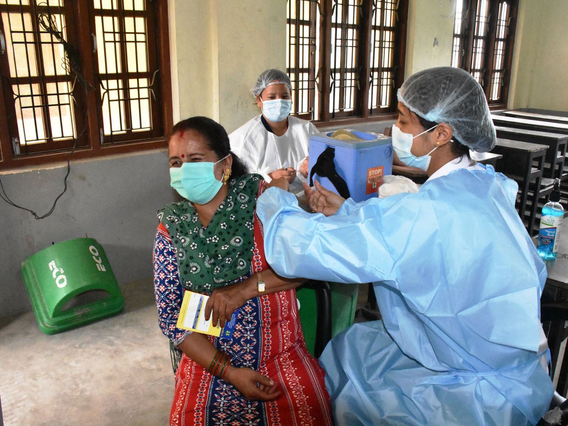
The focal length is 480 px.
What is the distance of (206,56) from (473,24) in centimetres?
432

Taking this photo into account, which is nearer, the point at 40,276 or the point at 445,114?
the point at 445,114

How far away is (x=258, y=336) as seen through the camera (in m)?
1.59

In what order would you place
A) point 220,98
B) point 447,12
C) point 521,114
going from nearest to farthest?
point 220,98 < point 447,12 < point 521,114

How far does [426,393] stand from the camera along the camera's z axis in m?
1.32

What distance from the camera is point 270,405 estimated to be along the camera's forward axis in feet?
4.89

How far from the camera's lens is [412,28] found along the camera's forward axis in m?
5.30

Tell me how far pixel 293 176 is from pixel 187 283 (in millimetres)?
1200

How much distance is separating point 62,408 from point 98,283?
31.9 inches

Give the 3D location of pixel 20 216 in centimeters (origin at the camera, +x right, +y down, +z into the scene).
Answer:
(-162, 2, 299)

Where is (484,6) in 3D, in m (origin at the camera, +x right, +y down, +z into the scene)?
(2.79, -2.87, 6.56)

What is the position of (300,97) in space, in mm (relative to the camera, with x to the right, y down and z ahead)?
(168, -1147, 4735)

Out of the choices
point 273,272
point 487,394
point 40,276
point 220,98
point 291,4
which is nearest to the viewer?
point 487,394

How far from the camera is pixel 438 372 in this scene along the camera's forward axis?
1372mm

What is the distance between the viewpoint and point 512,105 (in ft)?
24.5

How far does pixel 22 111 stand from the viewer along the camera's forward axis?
302 cm

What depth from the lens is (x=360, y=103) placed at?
5236mm

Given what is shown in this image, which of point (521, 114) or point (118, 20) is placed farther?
point (521, 114)

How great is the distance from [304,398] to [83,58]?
265 cm

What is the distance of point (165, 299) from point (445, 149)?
1.01 meters

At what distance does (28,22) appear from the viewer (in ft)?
9.64

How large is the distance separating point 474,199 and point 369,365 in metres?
0.61
